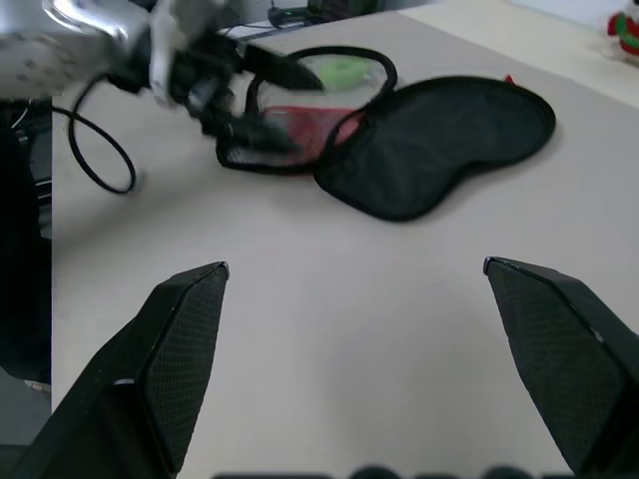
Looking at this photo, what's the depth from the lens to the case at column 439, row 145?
The case at column 439, row 145 sits about 363 millimetres away.
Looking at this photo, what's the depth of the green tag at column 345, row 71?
The green tag at column 345, row 71 sits about 496 millimetres away.
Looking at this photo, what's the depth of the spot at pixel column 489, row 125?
The spot at pixel column 489, row 125 sits about 383 millimetres away.
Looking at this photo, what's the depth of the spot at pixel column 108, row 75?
The spot at pixel column 108, row 75 sits about 296 millimetres away.
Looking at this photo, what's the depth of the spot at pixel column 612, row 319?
The spot at pixel column 612, row 319 sits about 67 millimetres away.
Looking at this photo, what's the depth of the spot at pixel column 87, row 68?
The spot at pixel column 87, row 68 sits about 277 millimetres away.
